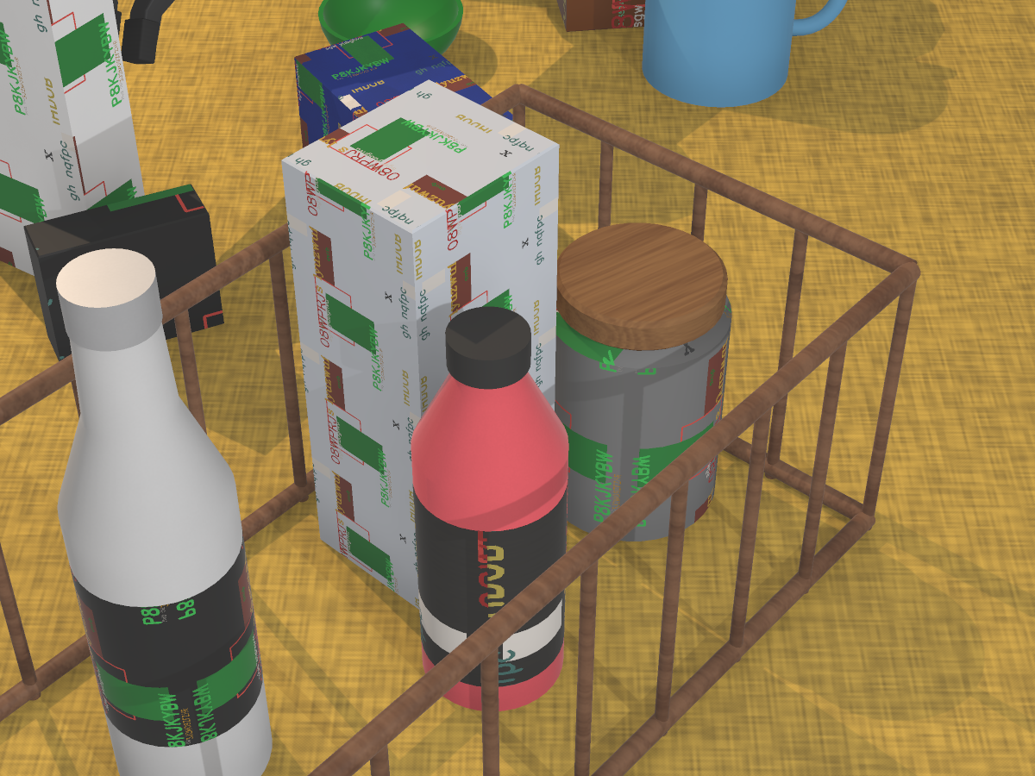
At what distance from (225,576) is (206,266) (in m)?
0.293

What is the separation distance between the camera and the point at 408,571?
0.745m

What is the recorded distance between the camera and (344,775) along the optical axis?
1.694ft

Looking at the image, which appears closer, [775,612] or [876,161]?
[775,612]

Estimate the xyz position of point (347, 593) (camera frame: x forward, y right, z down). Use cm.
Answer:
(76.3, -7.2, 8.7)

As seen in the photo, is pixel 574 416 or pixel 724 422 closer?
pixel 724 422

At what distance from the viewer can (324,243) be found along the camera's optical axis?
66.5cm

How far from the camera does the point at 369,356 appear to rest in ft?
2.238

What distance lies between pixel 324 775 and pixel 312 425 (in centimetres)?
24.8

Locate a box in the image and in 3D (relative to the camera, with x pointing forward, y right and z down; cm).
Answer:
(392, 284), at (64.7, -4.5, -3.7)

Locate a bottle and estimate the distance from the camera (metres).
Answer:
(490,505), 0.640 metres

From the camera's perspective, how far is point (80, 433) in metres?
0.582

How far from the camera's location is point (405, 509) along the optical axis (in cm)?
72.1

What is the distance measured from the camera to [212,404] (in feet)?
2.806

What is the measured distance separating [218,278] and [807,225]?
23.5cm

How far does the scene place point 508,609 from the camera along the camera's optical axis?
0.561 m

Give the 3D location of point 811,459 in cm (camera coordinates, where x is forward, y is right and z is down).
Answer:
(82.6, 13.5, 3.3)

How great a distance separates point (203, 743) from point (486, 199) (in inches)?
8.79
